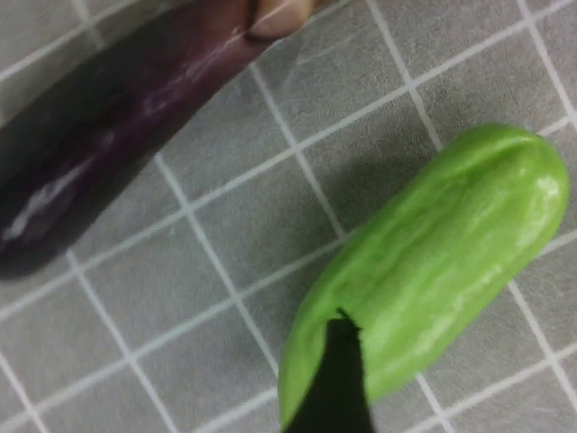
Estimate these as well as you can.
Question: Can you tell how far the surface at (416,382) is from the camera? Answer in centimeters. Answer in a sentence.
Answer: The range from the camera to the surface at (416,382) is 20.7cm.

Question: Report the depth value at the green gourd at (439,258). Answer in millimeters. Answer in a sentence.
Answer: From where the picture was taken, the green gourd at (439,258) is about 160mm away.

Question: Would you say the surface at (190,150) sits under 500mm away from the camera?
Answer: yes

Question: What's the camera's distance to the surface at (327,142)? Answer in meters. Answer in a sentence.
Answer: The distance between the lens and the surface at (327,142) is 0.204m.

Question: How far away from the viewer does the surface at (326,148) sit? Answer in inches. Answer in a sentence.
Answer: In camera coordinates, the surface at (326,148) has a depth of 8.0in.

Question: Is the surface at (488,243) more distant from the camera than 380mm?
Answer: no

